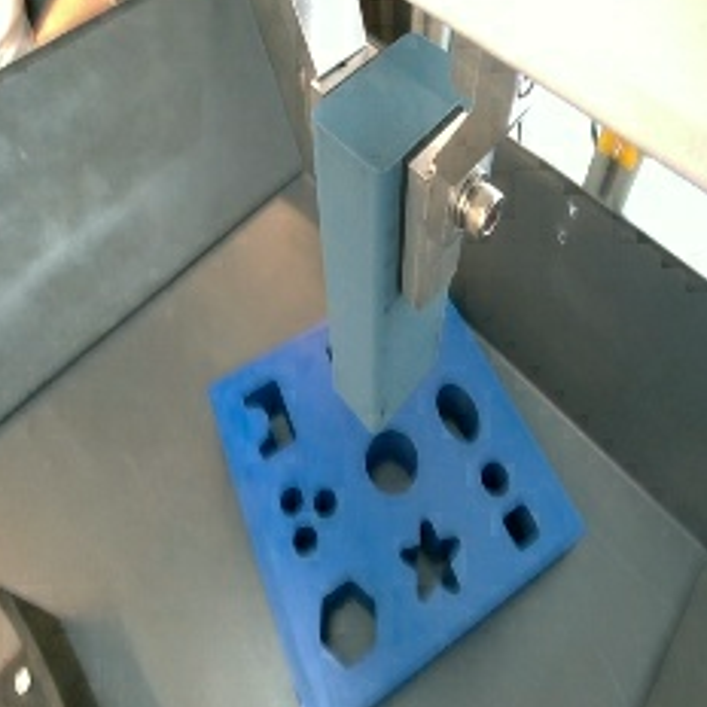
From where this photo was taken, how far away is pixel (434, 397)?

407 millimeters

how far is the blue board at (361, 550) from pixel (434, 397) in real life

115 millimeters

How far is pixel (272, 522) away from pixel (446, 699)?

165 millimeters

